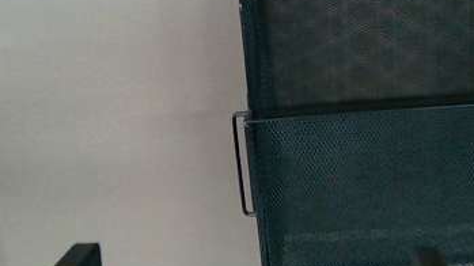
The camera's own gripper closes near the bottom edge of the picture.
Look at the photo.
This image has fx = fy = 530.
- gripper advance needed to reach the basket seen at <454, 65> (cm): 37.6
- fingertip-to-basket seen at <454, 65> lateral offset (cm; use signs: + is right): 17.5
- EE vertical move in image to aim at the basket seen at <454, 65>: up
